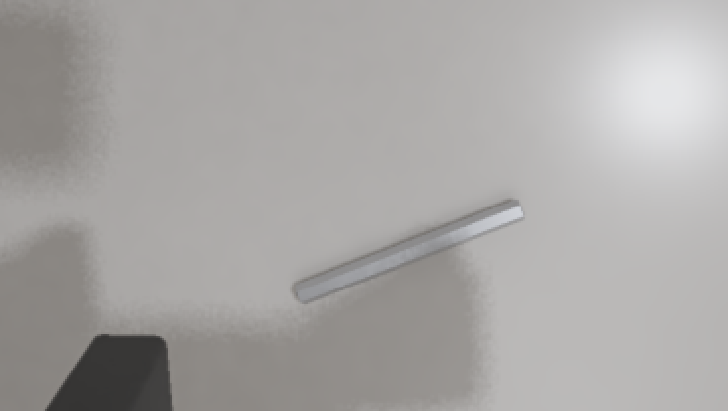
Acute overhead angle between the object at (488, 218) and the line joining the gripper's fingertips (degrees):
23°
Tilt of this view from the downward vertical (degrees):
8°
